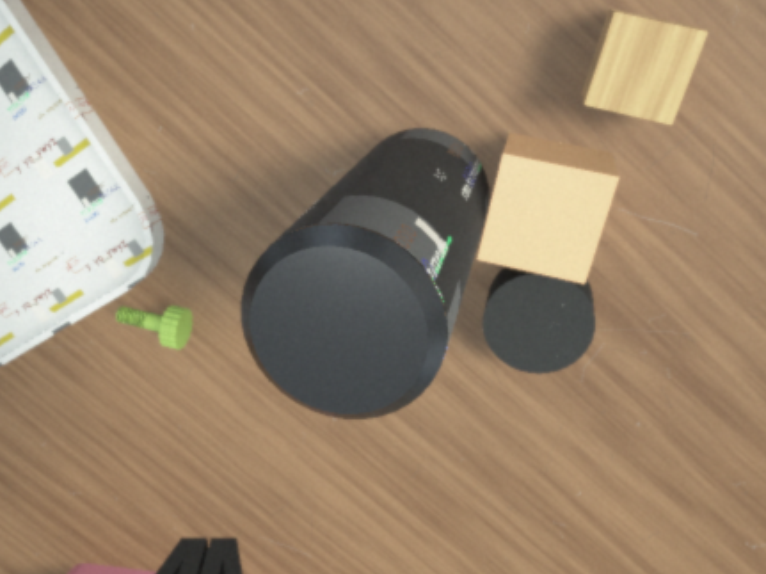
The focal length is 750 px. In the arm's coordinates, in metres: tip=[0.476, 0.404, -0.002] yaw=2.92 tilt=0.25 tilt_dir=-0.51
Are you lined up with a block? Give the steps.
Block: pixel (548, 207)
Going straight down, the gripper lands at: (336, 347)
Error right in the image ≈ 0.049 m
Error up in the image ≈ 0.012 m
Image right, in the arm's axes = (cos(yaw), sin(yaw)) = (cos(2.92), sin(2.92)) = (-0.976, 0.220)
Image up, in the arm's axes = (-sin(yaw), cos(yaw)) = (-0.220, -0.976)
Move = error right × image right + error up × image up = 0.049 × (-0.976, 0.220) + 0.012 × (-0.220, -0.976) = (-0.050, -0.001) m
Goal = tip + move = (0.476, 0.404) + (-0.050, -0.001) = (0.426, 0.403) m
Length of the move = √((-0.050)² + (-0.001)²) = 0.050 m
Lined up (within 0.02 m)? 0.050 ≥ 0.02, so no
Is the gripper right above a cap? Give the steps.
Cap: pixel (537, 320)
Going straight down, the gripper lands at: (336, 347)
Error right in the image ≈ 0.049 m
Error up in the image ≈ -0.036 m, ignoring height (the point only appears above the landing spot because of the viewpoint)
Image right, in the arm's axes = (cos(yaw), sin(yaw)) = (cos(2.92), sin(2.92)) = (-0.976, 0.220)
Image up, in the arm's axes = (-sin(yaw), cos(yaw)) = (-0.220, -0.976)
Move = error right × image right + error up × image up = 0.049 × (-0.976, 0.220) + (-0.036) × (-0.220, -0.976) = (-0.040, 0.046) m
Goal = tip + move = (0.476, 0.404) + (-0.040, 0.046) = (0.436, 0.450) m
Length of the move = √((-0.040)² + 0.046²) = 0.061 m
Lined up (within 0.02 m)? 0.061 ≥ 0.02, so no
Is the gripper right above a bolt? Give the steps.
Bolt: pixel (169, 326)
Going straight down, the gripper lands at: (336, 347)
Error right in the image ≈ -0.108 m
Error up in the image ≈ -0.058 m, ignoring height (the point only appears above the landing spot because of the viewpoint)
Image right, in the arm's axes = (cos(yaw), sin(yaw)) = (cos(2.92), sin(2.92)) = (-0.976, 0.220)
Image up, in the arm's axes = (-sin(yaw), cos(yaw)) = (-0.220, -0.976)
Move = error right × image right + error up × image up = -0.108 × (-0.976, 0.220) + (-0.058) × (-0.220, -0.976) = (0.118, 0.033) m
Goal = tip + move = (0.476, 0.404) + (0.118, 0.033) = (0.594, 0.437) m
Length of the move = √(0.118² + 0.033²) = 0.123 m
Lined up (within 0.02 m)? 0.123 ≥ 0.02, so no
